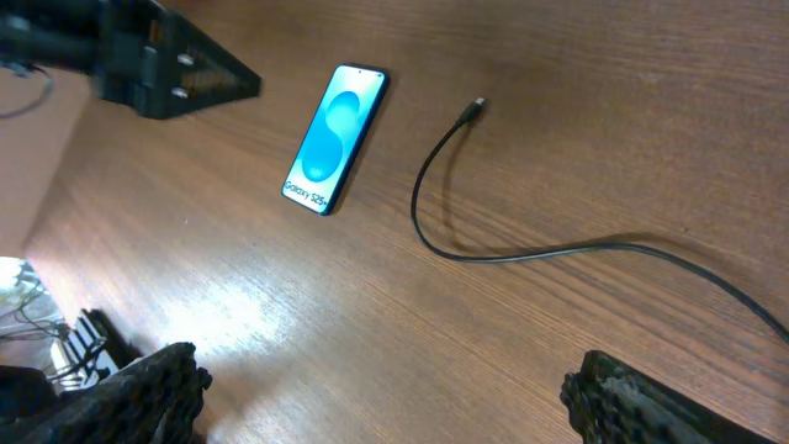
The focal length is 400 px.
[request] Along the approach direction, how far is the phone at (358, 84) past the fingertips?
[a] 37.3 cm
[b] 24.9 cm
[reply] a
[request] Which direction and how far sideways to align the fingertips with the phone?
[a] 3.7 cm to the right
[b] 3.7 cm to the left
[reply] b
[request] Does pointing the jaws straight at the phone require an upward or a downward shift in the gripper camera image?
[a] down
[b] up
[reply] b
